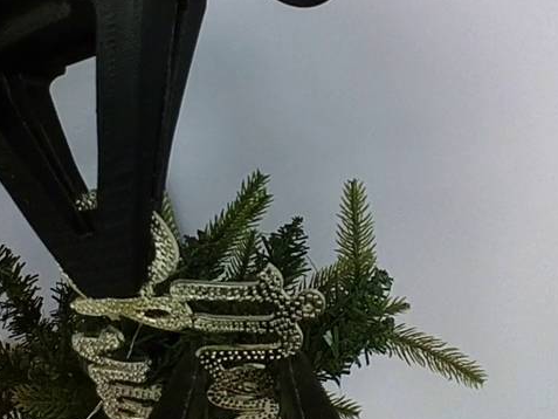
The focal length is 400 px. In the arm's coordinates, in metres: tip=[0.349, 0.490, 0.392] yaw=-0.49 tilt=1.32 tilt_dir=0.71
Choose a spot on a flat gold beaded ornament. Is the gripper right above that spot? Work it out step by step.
Flat gold beaded ornament: at (229, 324)
Going straight down, the gripper lands at: (244, 369)
Offset right in the picture ≈ -0.015 m
Offset up in the picture ≈ 0.008 m
Picture right, in the arm's axes = (cos(yaw), sin(yaw)) = (cos(-0.49), sin(-0.49)) = (0.882, -0.471)
Picture up, in the arm's axes = (-sin(yaw), cos(yaw)) = (0.471, 0.882)
Move = offset right · picture right + offset up · picture up = -0.015 · (0.882, -0.471) + 0.008 · (0.471, 0.882) = (-0.009, 0.014) m
Goal = tip + move = (0.349, 0.490) + (-0.009, 0.014) = (0.340, 0.504) m
Distance to move = √((-0.009)² + 0.014²) = 0.017 m
Lined up (within 0.02 m)? 0.017 < 0.02, so yes
